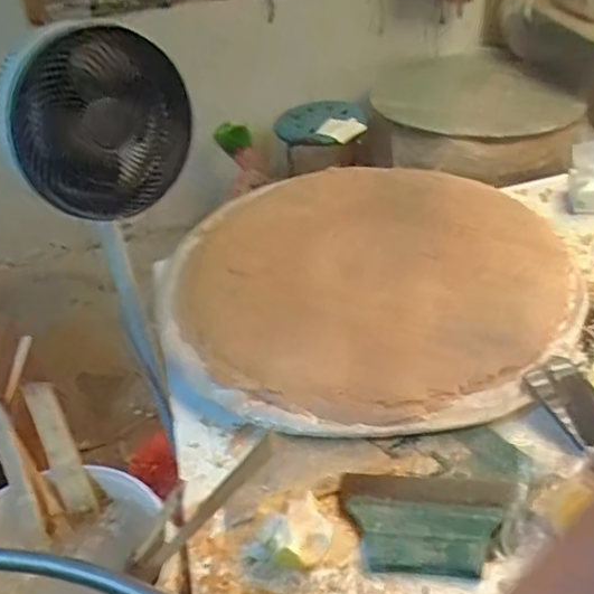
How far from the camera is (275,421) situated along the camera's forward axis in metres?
0.876

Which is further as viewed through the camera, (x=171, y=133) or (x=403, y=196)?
(x=403, y=196)

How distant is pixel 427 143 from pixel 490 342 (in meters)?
1.250

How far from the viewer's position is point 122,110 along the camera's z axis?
104.5 cm

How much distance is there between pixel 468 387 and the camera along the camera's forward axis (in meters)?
0.873

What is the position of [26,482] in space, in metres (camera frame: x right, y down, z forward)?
(-0.341, 0.234, 0.833)

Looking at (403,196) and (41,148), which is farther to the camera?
(403,196)

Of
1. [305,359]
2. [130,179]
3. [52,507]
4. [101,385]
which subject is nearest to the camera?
[52,507]

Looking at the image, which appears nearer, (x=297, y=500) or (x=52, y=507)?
(x=297, y=500)

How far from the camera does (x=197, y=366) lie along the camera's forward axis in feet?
3.159

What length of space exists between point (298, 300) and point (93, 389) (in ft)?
4.083

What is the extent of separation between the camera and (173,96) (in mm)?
1081

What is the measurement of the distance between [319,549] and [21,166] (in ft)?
2.204

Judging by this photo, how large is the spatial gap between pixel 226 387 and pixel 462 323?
35.2 cm

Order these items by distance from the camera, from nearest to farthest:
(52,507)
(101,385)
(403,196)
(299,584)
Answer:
(299,584), (52,507), (403,196), (101,385)

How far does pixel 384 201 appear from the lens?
1201 millimetres

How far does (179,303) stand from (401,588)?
21.28 inches

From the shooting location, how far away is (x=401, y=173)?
1.312 meters

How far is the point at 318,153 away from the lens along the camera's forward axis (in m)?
2.288

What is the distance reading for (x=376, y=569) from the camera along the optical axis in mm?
718

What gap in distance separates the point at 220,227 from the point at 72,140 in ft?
1.064

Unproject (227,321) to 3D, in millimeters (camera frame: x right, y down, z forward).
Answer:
(-104, 37, 995)

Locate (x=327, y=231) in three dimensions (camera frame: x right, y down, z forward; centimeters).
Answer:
(5.2, -11.3, 113.4)
